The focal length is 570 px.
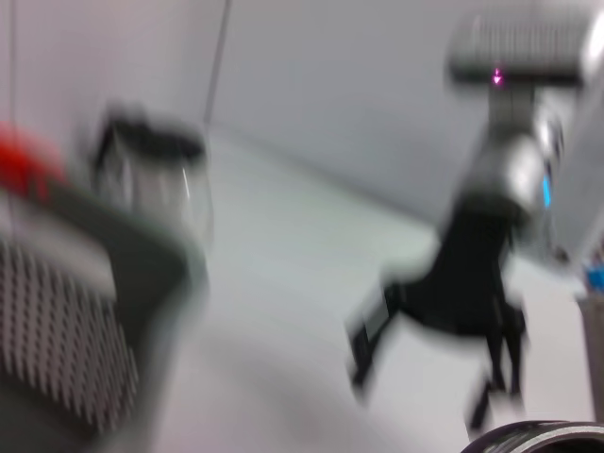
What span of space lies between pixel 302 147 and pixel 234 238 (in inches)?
8.98

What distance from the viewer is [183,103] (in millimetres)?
782

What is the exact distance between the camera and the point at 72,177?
336 millimetres

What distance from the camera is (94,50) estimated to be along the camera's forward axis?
0.568 metres

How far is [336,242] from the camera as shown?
0.717 metres

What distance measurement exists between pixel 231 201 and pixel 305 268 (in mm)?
141

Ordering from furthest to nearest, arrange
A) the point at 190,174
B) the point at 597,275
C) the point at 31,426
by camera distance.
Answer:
the point at 597,275 → the point at 190,174 → the point at 31,426

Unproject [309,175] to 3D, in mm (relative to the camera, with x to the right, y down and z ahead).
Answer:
(20, -81, 847)

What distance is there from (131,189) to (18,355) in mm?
196

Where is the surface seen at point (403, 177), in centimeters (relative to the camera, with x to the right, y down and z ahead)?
(15.2, -7.4, 81.2)

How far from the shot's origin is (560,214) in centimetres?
153.3

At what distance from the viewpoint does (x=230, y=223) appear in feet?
2.248

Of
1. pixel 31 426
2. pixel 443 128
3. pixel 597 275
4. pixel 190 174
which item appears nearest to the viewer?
pixel 31 426

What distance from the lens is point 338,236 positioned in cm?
73.1

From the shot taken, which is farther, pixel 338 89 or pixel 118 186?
pixel 338 89

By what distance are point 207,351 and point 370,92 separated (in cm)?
42.8

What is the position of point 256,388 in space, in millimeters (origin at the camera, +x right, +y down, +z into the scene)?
(-34, 136, 494)

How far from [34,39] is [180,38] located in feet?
0.817

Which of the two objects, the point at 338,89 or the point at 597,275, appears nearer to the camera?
the point at 338,89

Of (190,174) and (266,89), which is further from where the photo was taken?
(266,89)

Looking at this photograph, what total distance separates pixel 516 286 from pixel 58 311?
1.912 feet

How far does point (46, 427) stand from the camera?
40.9 cm

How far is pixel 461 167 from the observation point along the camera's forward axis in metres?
0.785
